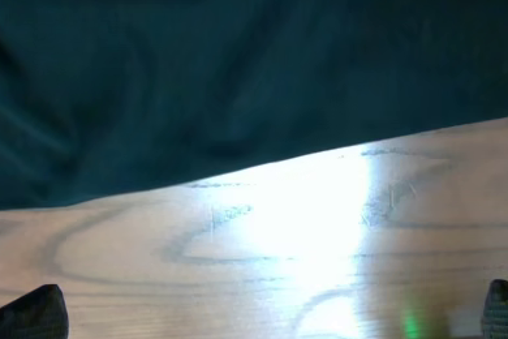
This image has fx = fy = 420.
Question: What direction, left or right, puts the gripper in line with the black fabric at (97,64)?
Answer: left

Question: For the hand to aim right at the black fabric, up or down according to its camera?
Answer: up

Question: Along the viewing direction, how far away is the black fabric (millimetres)?
Answer: 200 millimetres

